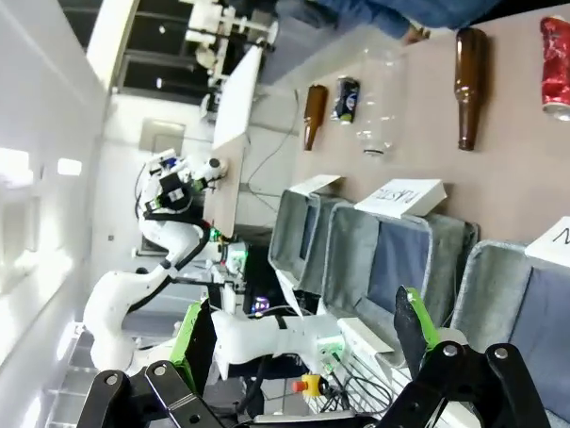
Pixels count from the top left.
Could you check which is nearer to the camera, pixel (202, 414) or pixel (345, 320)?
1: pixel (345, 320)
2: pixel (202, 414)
2: pixel (202, 414)
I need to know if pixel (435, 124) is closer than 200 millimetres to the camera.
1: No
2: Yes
1: No
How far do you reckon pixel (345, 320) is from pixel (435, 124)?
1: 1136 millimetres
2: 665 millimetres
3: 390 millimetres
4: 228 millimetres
3: 390 millimetres
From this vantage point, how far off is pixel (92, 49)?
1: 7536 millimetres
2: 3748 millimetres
2: 3748 millimetres
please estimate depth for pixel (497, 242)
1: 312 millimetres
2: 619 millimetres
1: 312 millimetres
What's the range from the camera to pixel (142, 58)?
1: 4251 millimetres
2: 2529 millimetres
1: 4251 millimetres
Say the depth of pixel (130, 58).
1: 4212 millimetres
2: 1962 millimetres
1: 4212 millimetres
